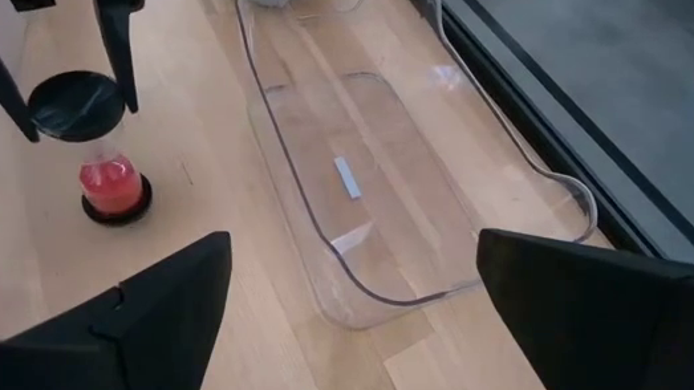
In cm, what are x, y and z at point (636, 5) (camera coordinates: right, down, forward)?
(156.3, -102.5, 238.1)

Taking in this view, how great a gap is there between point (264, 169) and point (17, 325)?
0.199 meters

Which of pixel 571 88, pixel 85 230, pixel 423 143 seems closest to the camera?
pixel 85 230

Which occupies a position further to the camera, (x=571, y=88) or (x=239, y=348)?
(x=571, y=88)

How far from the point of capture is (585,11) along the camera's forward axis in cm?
225.4

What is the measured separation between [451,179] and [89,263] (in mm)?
299

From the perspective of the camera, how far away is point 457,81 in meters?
0.463

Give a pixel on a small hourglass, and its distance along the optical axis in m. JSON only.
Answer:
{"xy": [96, 151], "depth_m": 0.266}

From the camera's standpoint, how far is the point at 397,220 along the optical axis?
1.186ft

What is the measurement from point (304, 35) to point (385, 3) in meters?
0.122

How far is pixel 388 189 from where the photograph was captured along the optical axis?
1.232ft

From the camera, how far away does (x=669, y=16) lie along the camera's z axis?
2381 millimetres

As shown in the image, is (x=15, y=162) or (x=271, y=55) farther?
(x=271, y=55)

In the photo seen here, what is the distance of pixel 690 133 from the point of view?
1.932 metres

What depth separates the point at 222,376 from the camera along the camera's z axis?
27.5 centimetres

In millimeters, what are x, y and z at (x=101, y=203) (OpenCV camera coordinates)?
(-169, 6, 286)

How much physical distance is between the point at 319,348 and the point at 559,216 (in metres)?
0.250

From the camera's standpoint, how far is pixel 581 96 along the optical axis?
1.908m
